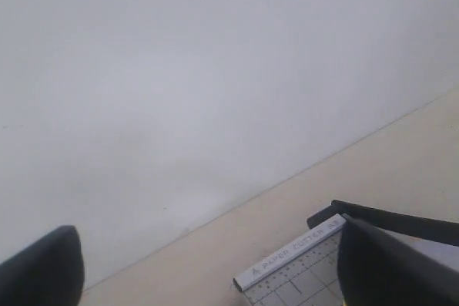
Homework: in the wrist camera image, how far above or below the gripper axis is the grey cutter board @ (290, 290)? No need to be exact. 9 inches down in the tool frame.
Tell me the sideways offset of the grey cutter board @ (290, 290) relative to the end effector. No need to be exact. From here, 4 inches to the right.
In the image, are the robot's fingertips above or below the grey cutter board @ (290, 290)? In the image, the robot's fingertips are above the grey cutter board @ (290, 290).
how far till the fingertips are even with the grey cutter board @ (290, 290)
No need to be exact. Around 10 inches forward.
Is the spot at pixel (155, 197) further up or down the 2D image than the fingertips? In the 2D image, the spot at pixel (155, 197) appears further up.
